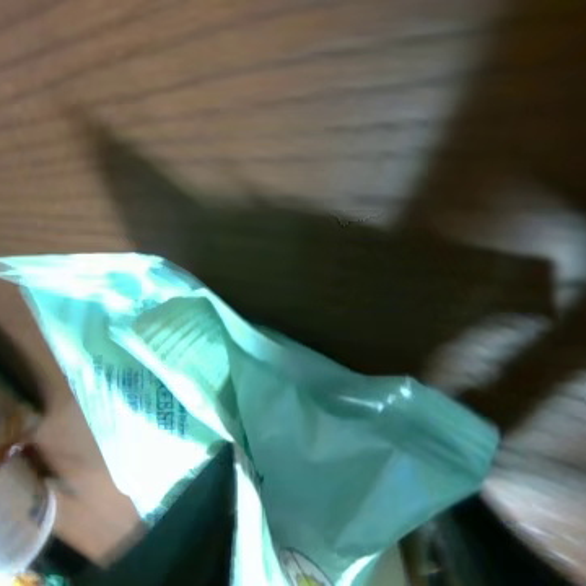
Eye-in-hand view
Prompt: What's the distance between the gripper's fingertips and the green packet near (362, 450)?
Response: The fingertips are 0.020m from the green packet near (362, 450).

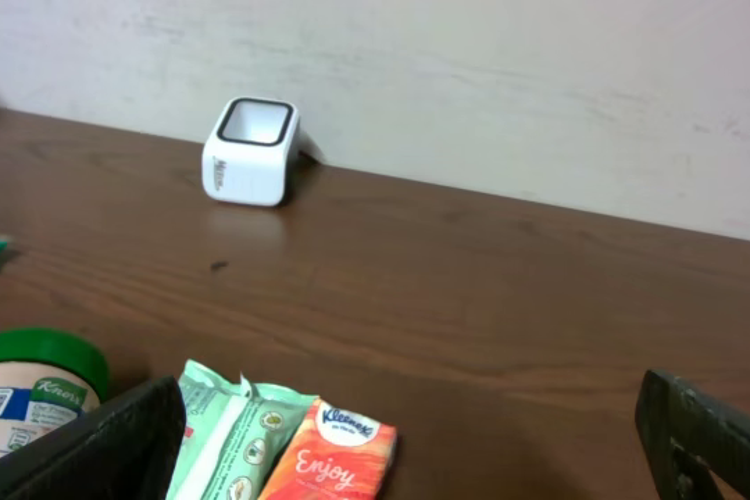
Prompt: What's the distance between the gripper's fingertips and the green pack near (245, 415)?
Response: The fingertips are 0.176m from the green pack near (245, 415).

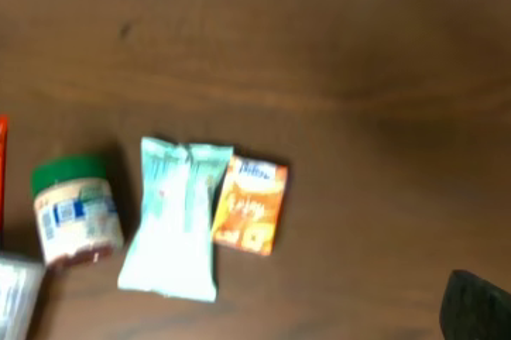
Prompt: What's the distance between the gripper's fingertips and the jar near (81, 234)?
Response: The fingertips are 0.290m from the jar near (81, 234).

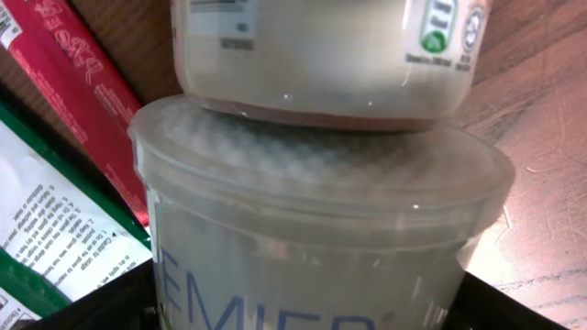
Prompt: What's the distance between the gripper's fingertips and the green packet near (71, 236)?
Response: The fingertips are 0.105m from the green packet near (71, 236).

